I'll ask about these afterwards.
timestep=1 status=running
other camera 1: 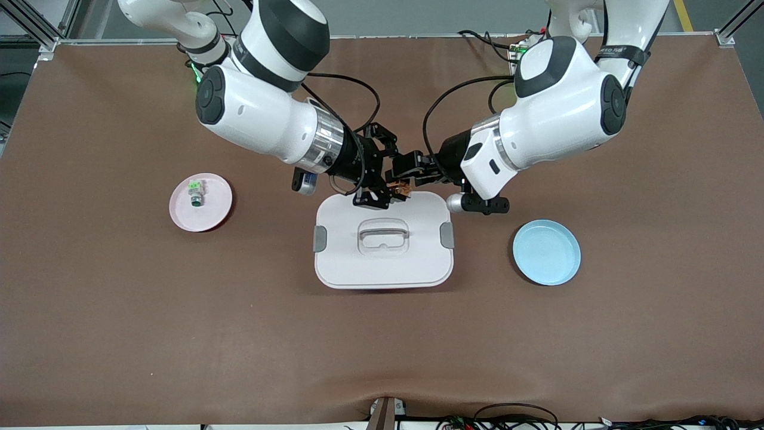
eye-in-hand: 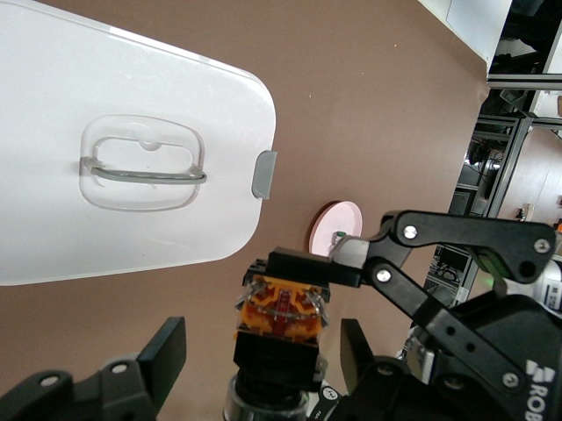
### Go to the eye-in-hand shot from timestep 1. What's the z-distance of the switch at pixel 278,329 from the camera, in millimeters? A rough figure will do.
120

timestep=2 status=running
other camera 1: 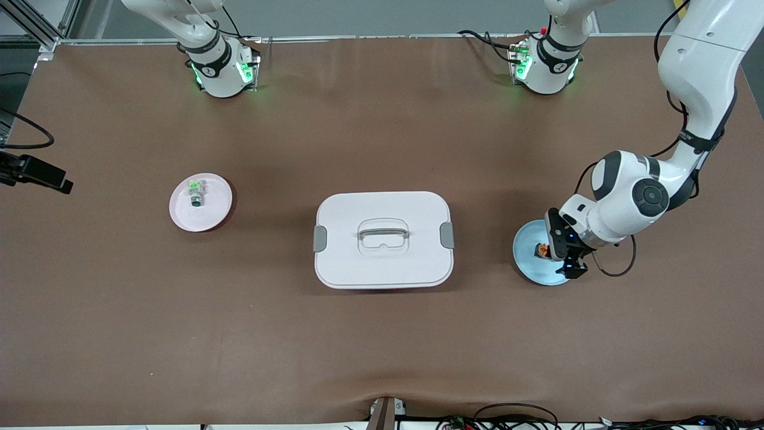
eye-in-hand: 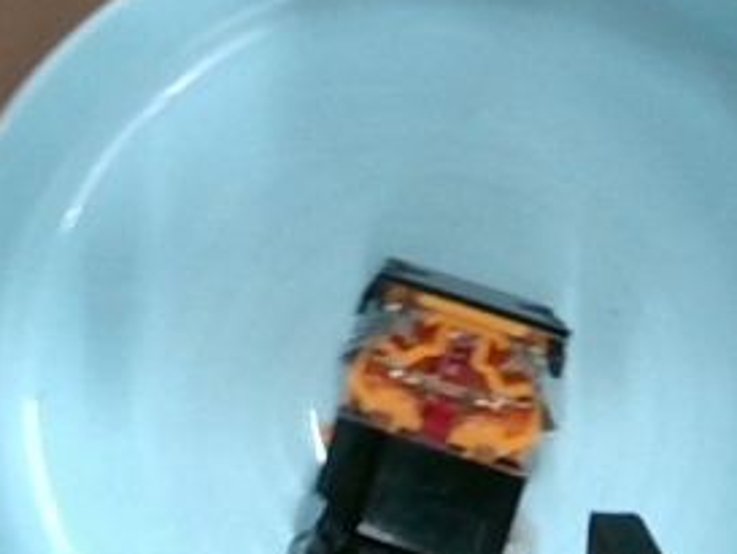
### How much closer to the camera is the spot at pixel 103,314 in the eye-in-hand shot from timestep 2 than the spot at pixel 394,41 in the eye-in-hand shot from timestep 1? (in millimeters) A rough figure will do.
586

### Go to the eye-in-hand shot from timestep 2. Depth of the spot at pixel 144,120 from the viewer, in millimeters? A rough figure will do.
190

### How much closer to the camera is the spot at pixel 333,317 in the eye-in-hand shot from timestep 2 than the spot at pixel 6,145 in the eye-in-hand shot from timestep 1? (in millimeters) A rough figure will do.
70

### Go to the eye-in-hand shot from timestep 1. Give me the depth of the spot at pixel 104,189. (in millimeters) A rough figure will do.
325

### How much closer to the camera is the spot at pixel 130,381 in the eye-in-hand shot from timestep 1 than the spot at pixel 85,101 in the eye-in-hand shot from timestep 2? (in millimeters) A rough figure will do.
82

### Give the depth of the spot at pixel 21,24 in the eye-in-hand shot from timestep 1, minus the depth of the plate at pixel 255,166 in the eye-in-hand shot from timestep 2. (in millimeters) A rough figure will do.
60

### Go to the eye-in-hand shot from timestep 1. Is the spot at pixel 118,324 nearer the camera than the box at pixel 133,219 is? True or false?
false

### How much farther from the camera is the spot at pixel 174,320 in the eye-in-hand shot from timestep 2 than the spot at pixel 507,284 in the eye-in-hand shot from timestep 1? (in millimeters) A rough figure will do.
33

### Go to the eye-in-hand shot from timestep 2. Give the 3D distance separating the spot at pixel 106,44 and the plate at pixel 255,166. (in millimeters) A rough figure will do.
35

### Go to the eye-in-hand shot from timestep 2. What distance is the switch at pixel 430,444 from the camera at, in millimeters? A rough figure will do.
173

